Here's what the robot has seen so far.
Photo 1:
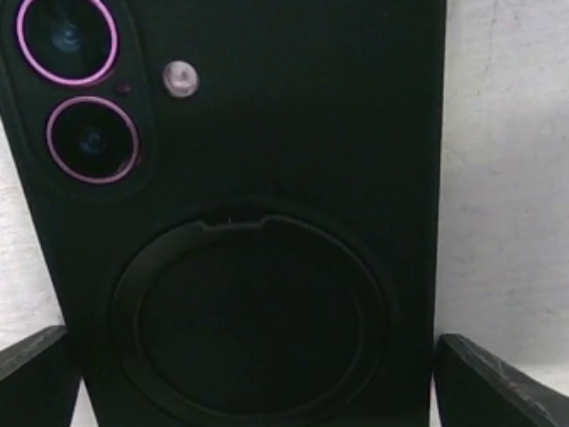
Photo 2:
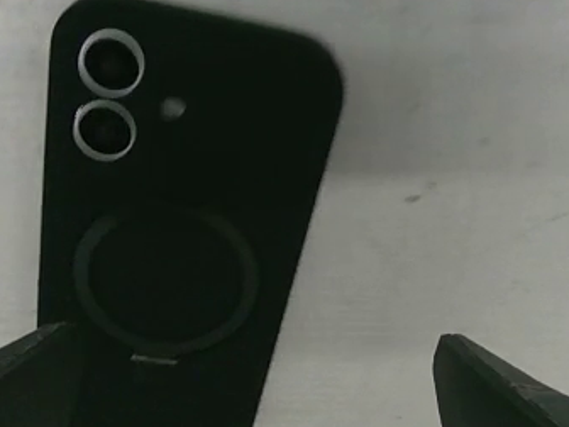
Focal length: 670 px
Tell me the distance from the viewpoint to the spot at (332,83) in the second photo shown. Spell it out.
Eighteen centimetres
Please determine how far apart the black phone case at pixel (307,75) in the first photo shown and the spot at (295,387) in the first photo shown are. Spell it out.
Seven centimetres
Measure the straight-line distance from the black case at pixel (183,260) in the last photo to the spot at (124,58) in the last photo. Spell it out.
Six centimetres
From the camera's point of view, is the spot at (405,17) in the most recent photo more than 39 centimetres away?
No
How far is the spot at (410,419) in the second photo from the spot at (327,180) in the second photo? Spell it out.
Ten centimetres
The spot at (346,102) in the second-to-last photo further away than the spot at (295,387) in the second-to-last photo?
No
